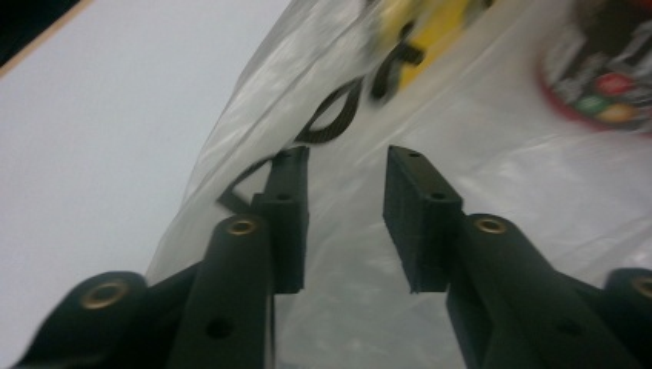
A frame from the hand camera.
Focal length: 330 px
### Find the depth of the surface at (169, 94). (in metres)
0.207 metres

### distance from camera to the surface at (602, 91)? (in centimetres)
12.1 centimetres

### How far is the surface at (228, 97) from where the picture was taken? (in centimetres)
19.5 centimetres

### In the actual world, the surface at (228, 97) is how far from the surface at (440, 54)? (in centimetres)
11.9 centimetres

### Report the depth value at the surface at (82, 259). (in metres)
0.178 metres

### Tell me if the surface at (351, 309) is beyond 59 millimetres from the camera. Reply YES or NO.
YES

